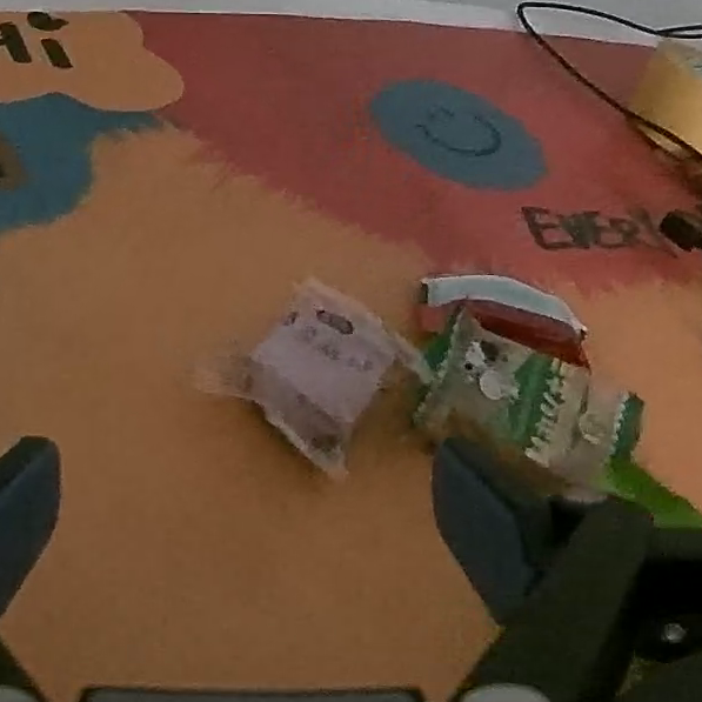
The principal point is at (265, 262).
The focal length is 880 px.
Q: Along the camera axes (x right, y up, z forward), how far is the tape roll from the camera in each direction? Give signed values in inches.
A: (10.6, 3.6, 18.4)
